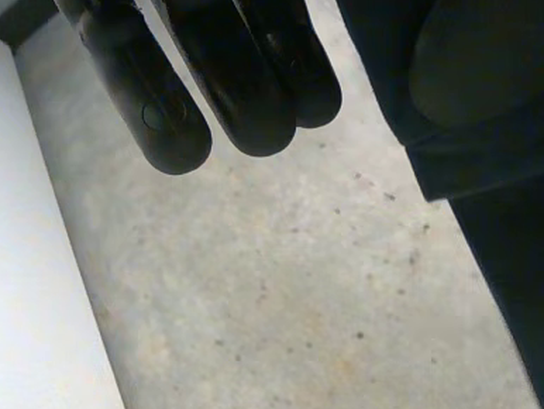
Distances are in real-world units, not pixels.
From the point at 102,124 to the point at 323,277 it is 534 mm.
From the lens, the point at 2,23 is about 1190 mm away.
The depth of the point at 102,124 minus the depth of the point at 238,336 comes out to 298 mm.
The z-distance from the camera to the point at 364,258 is 652 mm.
The depth gap between the point at 323,277 and the farther point at 95,302 is 159 mm.
The camera sees the point at 444,217 at a depth of 623 mm.
A string stretched from the point at 95,302 to the point at 2,23 would measure 713 mm.
